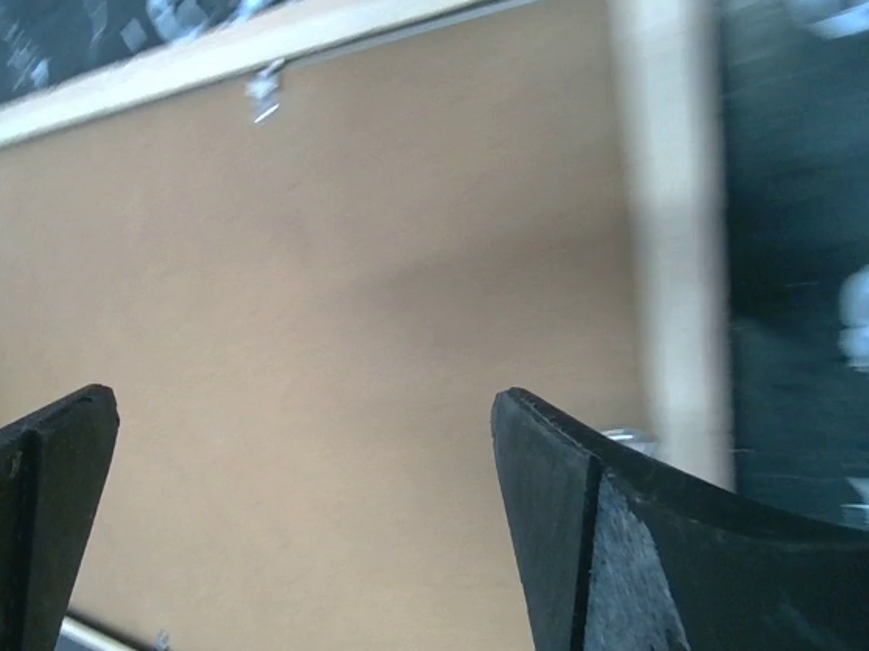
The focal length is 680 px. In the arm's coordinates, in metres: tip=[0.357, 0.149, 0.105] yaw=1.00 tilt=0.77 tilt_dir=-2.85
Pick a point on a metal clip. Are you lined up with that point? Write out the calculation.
Metal clip: at (263, 86)
Where the gripper would land if lowered straight down: (473, 288)
Gap right in the image ≈ -0.082 m
Gap up in the image ≈ 0.059 m
Image right, in the arm's axes = (cos(yaw), sin(yaw)) = (cos(1.00), sin(1.00)) = (0.540, 0.841)
Image up, in the arm's axes = (-sin(yaw), cos(yaw)) = (-0.841, 0.540)
Move = gap right × image right + gap up × image up = -0.082 × (0.540, 0.841) + 0.059 × (-0.841, 0.540) = (-0.094, -0.037) m
Target = tip + move = (0.357, 0.149) + (-0.094, -0.037) = (0.263, 0.112) m
Length of the move = √((-0.094)² + (-0.037)²) = 0.101 m
Lined up (within 0.02 m)? 0.101 ≥ 0.02, so no
